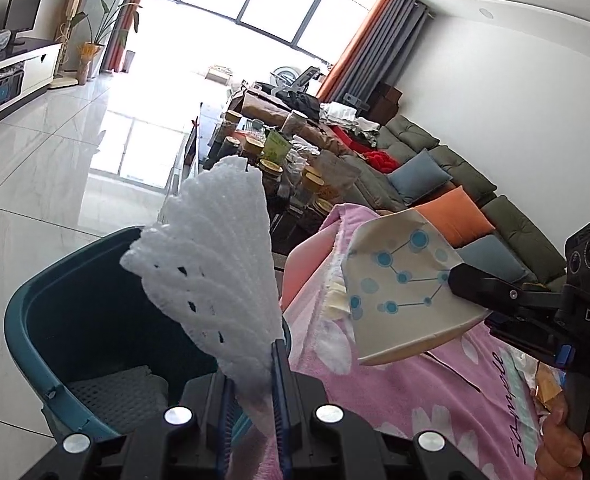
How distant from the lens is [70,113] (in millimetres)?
1783

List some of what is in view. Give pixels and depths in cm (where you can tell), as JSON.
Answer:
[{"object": "white foam net sleeve", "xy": [213, 262]}, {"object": "teal trash bin", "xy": [41, 343]}, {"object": "cluttered coffee table", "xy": [291, 154], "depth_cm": 120.7}, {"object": "pink flowered cloth", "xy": [438, 404], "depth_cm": 23.5}]

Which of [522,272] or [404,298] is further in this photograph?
[522,272]

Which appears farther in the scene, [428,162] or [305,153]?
[428,162]

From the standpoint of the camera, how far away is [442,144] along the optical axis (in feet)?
8.886

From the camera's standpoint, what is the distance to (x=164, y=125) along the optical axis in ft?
7.619

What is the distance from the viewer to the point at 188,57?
397.3 cm

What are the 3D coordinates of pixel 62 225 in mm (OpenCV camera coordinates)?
(-900, -74, 1067)

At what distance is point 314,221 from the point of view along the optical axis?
112.0cm

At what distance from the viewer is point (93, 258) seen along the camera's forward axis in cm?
25.0

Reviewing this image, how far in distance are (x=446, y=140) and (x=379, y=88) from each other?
3.933 feet

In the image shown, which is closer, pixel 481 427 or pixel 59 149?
pixel 481 427

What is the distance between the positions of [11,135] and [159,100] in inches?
64.76

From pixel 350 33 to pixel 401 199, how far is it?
11.248 feet

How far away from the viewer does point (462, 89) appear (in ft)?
8.564

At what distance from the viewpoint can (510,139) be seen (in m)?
2.071

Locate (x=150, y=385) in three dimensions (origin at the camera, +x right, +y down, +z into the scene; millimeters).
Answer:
(-136, 139, 275)

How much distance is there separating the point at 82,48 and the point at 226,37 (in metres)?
2.367
